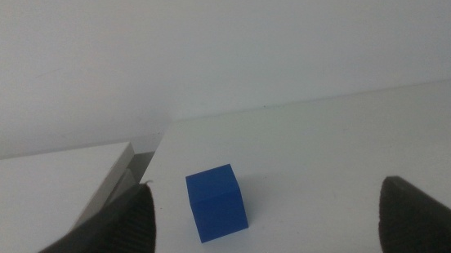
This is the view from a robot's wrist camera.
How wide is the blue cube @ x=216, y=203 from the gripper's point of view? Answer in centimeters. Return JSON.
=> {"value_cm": 4.8}
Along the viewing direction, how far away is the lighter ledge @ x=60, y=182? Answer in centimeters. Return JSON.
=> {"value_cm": 54.0}
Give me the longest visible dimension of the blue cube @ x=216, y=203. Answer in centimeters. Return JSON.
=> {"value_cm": 6.9}
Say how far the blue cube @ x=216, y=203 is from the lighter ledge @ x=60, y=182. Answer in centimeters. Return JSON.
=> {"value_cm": 30.7}
